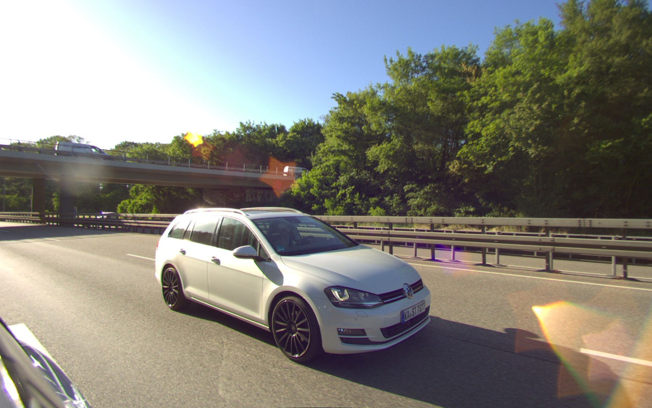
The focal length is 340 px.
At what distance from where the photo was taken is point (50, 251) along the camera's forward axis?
12431mm

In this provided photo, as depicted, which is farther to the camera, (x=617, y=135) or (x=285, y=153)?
(x=285, y=153)

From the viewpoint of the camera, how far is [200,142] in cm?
5988

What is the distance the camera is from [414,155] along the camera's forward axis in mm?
29977

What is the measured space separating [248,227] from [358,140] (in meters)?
27.9

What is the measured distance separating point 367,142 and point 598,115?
19.5 metres

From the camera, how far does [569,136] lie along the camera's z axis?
20.4 meters

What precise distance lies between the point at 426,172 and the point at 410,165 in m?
1.80

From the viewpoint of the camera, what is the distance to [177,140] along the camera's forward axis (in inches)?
2217

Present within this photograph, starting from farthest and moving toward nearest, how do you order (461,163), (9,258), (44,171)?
(44,171), (461,163), (9,258)

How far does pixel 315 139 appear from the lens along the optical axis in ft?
220

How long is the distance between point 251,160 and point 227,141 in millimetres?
5274

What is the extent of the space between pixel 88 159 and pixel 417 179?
30.9 m

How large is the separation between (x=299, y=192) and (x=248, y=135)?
27975 millimetres

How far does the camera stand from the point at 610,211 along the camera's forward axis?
21.5m

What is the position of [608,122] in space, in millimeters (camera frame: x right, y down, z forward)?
(16343, -4430, 19264)

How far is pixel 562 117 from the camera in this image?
20113 mm

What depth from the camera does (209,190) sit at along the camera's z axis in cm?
5480

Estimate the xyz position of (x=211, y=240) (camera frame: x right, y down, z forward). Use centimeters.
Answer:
(-205, 69, 636)

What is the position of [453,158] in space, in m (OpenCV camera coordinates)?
(10.30, -3.34, 26.35)

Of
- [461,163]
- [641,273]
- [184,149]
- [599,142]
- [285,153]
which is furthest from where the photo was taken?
[285,153]

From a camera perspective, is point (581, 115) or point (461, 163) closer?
point (581, 115)

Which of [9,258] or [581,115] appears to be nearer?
[9,258]
